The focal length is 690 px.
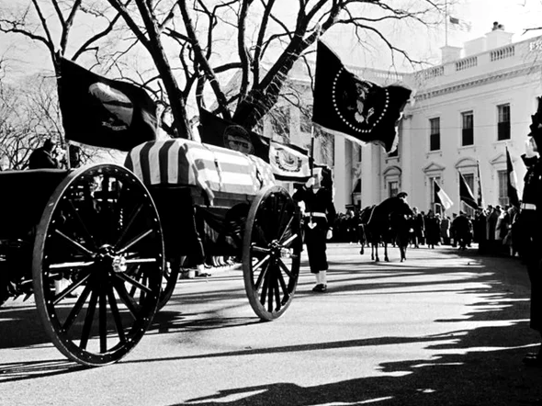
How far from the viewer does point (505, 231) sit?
25048 mm

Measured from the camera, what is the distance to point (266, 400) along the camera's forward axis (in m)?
4.61

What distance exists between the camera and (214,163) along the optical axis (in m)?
7.61

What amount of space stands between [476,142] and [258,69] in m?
26.5

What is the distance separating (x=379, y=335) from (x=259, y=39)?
14.4 m

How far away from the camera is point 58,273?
214 inches

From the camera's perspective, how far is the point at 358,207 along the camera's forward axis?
53.7m

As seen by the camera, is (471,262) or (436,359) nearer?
(436,359)

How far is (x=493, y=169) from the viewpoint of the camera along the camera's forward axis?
40.6 meters

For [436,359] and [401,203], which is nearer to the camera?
[436,359]

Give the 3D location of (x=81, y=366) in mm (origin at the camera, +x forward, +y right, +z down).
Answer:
(5692, -1574, 1360)

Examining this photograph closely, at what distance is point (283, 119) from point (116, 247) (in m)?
19.1

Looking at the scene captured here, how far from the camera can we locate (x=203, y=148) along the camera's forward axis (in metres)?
7.53

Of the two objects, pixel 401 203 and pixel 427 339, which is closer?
pixel 427 339

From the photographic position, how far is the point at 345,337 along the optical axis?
7.07 m

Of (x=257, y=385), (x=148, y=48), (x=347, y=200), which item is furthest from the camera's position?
(x=347, y=200)

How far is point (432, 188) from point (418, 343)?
4026 cm

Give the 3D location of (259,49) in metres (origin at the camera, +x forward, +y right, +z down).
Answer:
(19.87, -0.33, -4.40)

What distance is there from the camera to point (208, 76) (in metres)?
18.5

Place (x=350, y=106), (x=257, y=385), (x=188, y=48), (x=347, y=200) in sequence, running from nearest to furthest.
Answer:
(x=257, y=385), (x=350, y=106), (x=188, y=48), (x=347, y=200)

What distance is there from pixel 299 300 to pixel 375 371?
497 centimetres

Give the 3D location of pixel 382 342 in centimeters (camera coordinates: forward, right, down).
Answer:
(680, 109, 137)

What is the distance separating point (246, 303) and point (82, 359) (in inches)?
193
